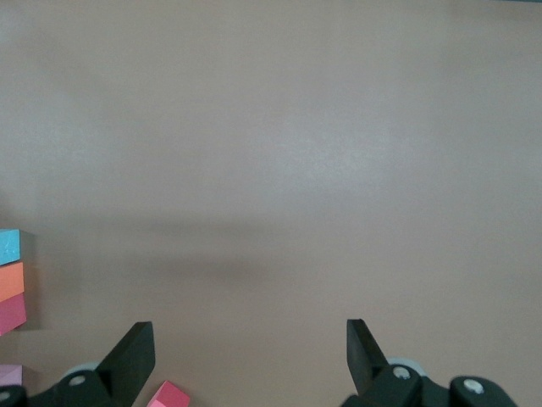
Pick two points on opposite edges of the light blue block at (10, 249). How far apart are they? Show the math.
Actual size ≈ 6.1 cm
Edges: (10, 230), (10, 262)
Size in pixels = 262 - 230 = 32 px
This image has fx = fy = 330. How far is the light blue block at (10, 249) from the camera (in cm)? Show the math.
Distance from the camera = focal length · actual size / size in pixels = 330 · 6.1 / 32 = 62.9 cm
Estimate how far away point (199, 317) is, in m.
0.634
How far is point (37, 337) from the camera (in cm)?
64.1
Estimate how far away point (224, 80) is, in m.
0.604
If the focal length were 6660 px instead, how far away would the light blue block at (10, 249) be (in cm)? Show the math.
Distance from the camera = focal length · actual size / size in pixels = 6660 · 6.1 / 32 = 1269.6 cm
